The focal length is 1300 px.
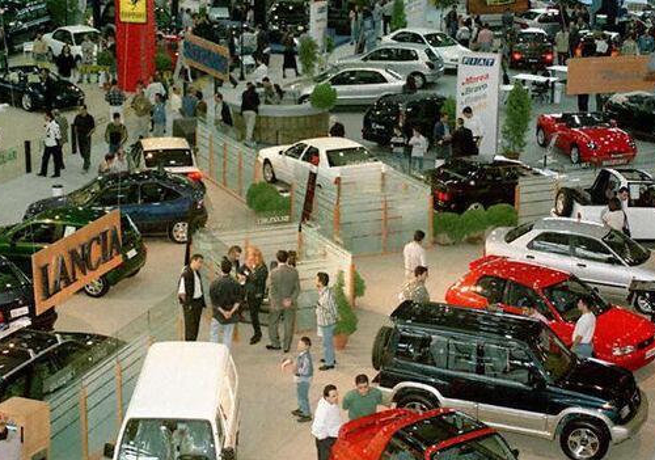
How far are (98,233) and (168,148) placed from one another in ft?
28.8

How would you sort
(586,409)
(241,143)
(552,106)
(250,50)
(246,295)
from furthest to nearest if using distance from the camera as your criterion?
(250,50) → (552,106) → (241,143) → (246,295) → (586,409)

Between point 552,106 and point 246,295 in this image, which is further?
point 552,106

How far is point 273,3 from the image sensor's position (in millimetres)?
49680

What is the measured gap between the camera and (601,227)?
19.7 metres

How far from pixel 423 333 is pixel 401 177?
7623 millimetres

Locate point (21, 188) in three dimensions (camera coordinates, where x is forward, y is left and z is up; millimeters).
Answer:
(26139, 6185, 848)

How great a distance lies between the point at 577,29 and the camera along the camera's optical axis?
141 feet

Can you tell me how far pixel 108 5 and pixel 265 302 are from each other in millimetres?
32011

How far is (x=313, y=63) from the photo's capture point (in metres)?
37.9

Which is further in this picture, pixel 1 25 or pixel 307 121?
pixel 1 25

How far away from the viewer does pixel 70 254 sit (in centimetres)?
1535

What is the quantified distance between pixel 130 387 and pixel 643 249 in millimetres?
8857

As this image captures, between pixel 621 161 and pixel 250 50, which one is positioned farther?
pixel 250 50

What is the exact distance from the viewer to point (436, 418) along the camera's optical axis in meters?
12.8

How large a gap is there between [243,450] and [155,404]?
7.32 feet

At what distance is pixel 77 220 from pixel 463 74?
32.3 ft

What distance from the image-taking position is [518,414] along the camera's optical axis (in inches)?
568

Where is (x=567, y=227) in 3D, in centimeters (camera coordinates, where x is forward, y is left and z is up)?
(1960, -363, 4)

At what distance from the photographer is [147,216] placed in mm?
21962

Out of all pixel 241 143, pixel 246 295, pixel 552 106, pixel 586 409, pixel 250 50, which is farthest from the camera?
pixel 250 50

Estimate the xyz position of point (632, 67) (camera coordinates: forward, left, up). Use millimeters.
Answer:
(26179, -6151, 3281)

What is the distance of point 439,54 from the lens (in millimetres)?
37085
